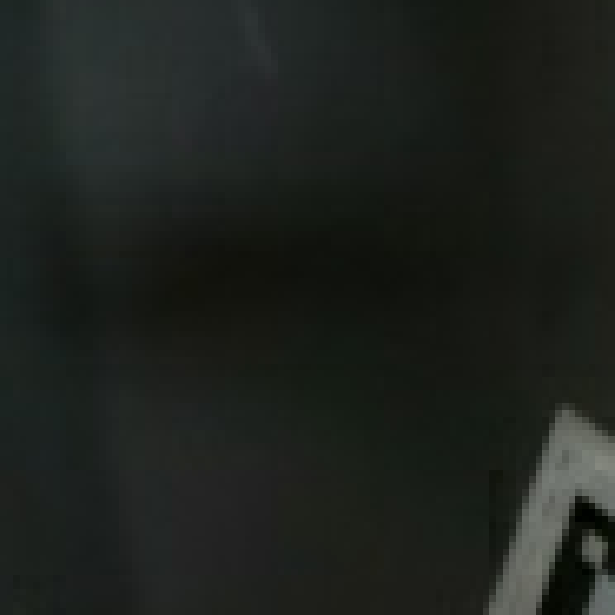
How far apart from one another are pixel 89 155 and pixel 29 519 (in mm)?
36

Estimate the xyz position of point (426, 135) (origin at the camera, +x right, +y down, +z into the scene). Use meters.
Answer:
(0.017, -0.014, 0.150)

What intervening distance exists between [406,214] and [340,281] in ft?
0.037

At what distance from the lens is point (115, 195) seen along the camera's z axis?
0.505ft

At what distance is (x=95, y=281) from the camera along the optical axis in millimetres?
157

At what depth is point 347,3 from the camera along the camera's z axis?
146mm

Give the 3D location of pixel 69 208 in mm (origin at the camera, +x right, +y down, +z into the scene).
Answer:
(-34, -8, 155)

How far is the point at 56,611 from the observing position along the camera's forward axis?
171mm

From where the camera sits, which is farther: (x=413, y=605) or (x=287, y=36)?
(x=413, y=605)

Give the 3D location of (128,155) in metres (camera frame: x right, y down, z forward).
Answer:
(-0.025, -0.012, 0.153)

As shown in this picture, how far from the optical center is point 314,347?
158mm

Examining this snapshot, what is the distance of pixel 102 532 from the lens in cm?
16.7

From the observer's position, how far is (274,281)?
0.156 metres

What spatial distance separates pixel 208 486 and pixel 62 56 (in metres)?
0.042

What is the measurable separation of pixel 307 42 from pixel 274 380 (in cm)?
3.0

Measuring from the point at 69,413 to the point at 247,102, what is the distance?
4.0 centimetres

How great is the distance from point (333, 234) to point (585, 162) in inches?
1.45

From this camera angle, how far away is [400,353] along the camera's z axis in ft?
0.518

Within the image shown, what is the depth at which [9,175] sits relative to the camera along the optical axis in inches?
6.06
